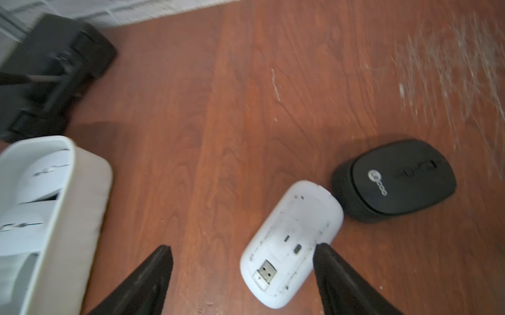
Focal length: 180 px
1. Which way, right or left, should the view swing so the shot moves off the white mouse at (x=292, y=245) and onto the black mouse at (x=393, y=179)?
right
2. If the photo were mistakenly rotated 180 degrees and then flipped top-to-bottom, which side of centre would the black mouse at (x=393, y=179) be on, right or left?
left
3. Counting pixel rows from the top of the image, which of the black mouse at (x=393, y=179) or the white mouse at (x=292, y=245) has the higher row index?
the white mouse
